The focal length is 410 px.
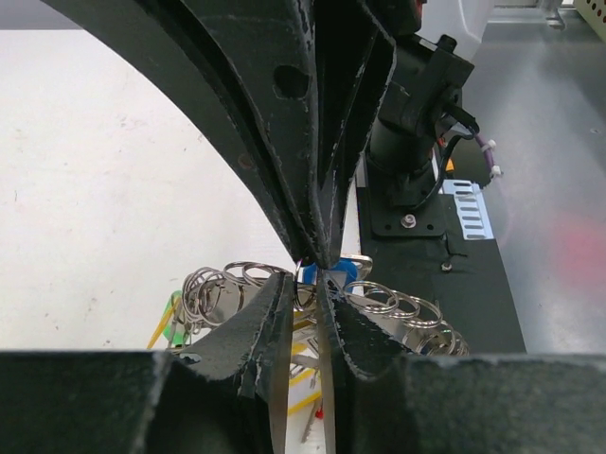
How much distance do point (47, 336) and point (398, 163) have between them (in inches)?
13.39

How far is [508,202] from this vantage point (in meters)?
0.409

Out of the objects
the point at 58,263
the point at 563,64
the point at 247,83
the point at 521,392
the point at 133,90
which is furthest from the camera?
the point at 563,64

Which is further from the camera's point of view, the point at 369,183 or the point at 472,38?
the point at 369,183

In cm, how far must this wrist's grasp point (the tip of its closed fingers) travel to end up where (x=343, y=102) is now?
6.5

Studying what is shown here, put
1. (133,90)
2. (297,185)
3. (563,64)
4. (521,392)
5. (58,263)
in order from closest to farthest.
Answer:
1. (521,392)
2. (297,185)
3. (58,263)
4. (133,90)
5. (563,64)

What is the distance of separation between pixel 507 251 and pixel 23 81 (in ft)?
1.864

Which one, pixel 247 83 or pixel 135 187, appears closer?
pixel 247 83

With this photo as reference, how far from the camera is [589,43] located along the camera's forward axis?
546mm

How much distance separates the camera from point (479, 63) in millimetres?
524

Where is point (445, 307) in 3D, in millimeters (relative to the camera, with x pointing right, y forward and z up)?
(122, 349, -69)

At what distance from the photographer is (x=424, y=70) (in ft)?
0.995

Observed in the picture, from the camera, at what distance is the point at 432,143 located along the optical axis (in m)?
0.382

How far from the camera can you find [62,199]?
40.4cm

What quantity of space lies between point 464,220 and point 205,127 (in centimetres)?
33.9

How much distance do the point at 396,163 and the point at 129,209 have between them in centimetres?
26.1

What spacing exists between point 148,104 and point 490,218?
0.390 metres

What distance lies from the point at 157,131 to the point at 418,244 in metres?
0.300

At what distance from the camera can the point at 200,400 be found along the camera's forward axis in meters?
0.039

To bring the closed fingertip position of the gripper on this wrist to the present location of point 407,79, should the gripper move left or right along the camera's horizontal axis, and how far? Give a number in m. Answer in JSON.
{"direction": "right", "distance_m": 0.079}

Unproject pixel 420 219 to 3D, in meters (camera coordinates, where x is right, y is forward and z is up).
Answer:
(0.112, 0.388, 0.007)

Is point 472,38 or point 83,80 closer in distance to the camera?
point 472,38

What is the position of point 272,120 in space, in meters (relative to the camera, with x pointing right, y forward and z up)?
(-0.007, 0.100, 0.026)

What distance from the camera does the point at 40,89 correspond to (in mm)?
481

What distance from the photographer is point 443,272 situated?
0.365 metres

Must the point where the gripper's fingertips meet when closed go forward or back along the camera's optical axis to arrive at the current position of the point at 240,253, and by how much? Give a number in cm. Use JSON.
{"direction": "forward", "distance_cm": 22.5}

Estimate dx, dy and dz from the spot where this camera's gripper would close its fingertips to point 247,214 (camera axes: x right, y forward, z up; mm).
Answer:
(-53, 247, 32)
